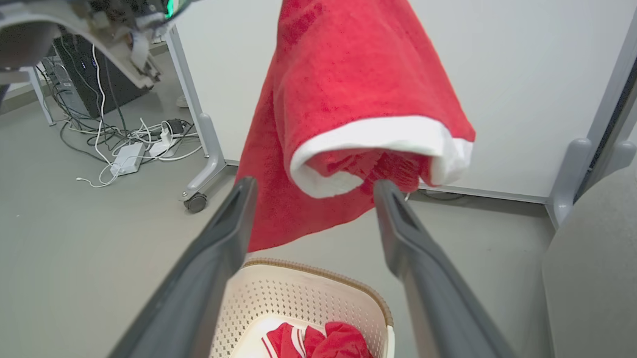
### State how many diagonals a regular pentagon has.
A regular pentagon has five diagonals.

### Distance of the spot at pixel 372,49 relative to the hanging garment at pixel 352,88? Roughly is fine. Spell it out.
Nineteen millimetres

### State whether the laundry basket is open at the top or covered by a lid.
The basket is open at the top.

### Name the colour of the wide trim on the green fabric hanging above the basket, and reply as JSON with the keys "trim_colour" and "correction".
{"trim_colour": "white", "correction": "The hanging fabric is red, not green."}

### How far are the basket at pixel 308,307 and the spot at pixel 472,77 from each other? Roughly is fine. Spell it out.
Five hundred fifty-six millimetres

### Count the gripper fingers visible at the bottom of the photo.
Two fingers

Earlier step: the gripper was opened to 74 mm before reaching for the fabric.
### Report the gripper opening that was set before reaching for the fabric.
74 mm

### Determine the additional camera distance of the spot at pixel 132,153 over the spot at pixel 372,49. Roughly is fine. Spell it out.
One thousand one hundred millimetres

